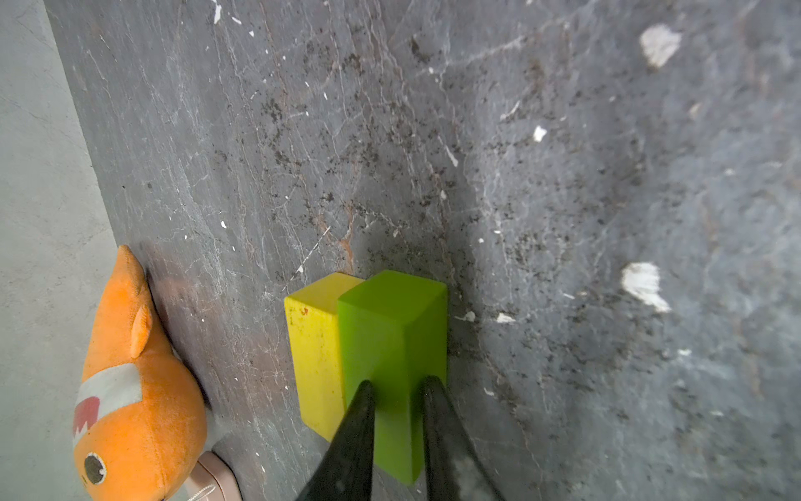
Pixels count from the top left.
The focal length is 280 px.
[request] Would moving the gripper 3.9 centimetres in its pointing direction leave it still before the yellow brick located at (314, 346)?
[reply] No
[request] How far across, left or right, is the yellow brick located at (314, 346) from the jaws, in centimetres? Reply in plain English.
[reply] With respect to the gripper tips, the lateral displacement of the yellow brick located at (314, 346) is 3.3 centimetres left.
